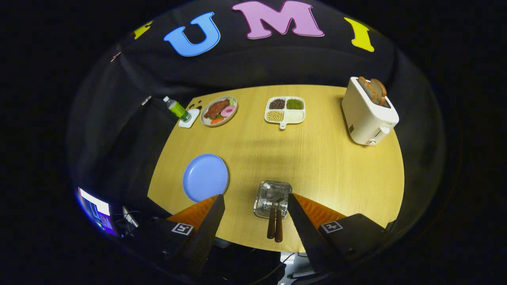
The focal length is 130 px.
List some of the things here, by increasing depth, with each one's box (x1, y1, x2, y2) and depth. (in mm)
- blue plate: [182, 154, 228, 202], 443 mm
- white divided tray: [264, 96, 306, 130], 464 mm
- green bottle: [163, 97, 191, 122], 543 mm
- plate of food: [200, 96, 238, 127], 594 mm

